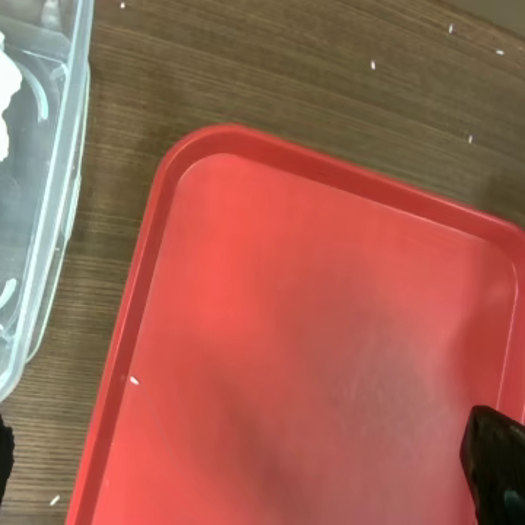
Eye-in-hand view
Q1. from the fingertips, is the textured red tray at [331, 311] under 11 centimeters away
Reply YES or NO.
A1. NO

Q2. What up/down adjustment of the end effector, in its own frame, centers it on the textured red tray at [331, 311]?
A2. down: 9.3 centimeters

